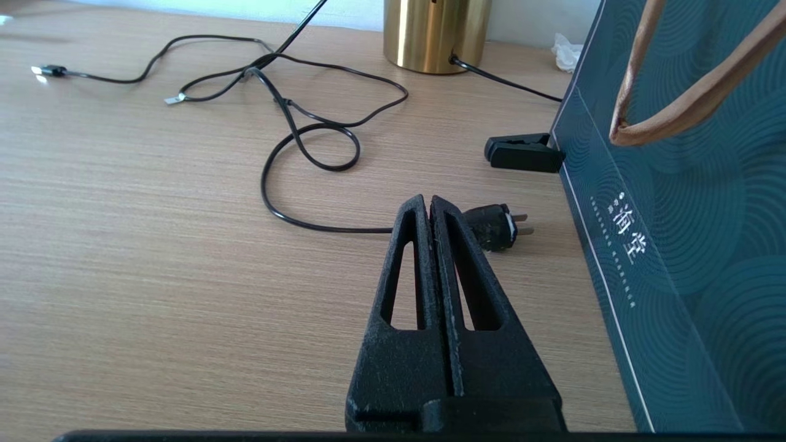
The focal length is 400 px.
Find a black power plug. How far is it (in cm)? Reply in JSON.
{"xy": [489, 218], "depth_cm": 26.6}
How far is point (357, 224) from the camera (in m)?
0.288
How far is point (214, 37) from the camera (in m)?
0.494
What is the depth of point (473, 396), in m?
0.064
